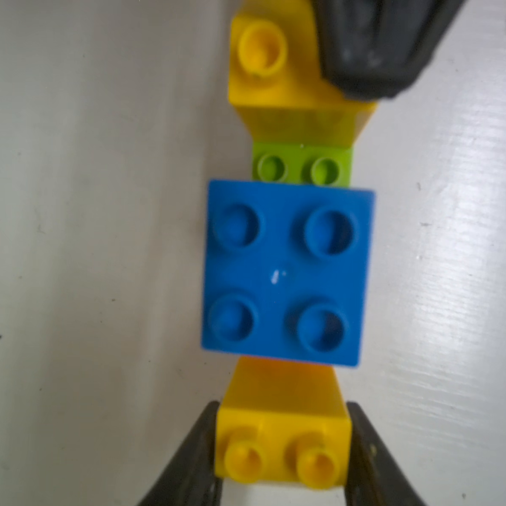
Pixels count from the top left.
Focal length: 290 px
what is distance of the yellow brick at pixel 283,420 to the camera
(Unit: millimeters)

71 millimeters

